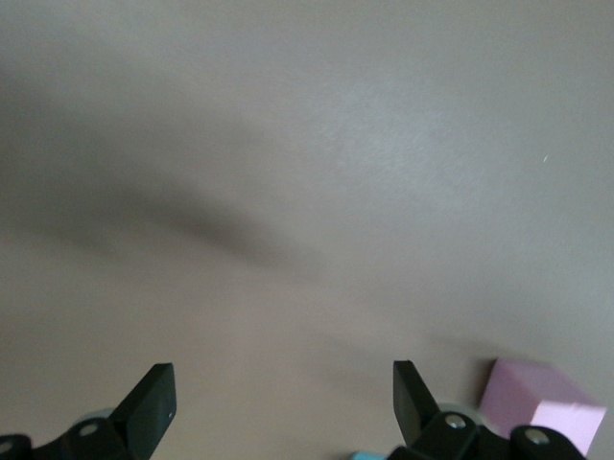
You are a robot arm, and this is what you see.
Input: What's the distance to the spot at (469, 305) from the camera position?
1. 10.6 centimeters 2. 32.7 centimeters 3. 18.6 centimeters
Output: 2
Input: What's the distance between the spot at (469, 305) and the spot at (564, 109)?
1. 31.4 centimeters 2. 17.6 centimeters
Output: 2
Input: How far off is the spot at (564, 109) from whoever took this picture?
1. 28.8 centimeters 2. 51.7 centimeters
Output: 1
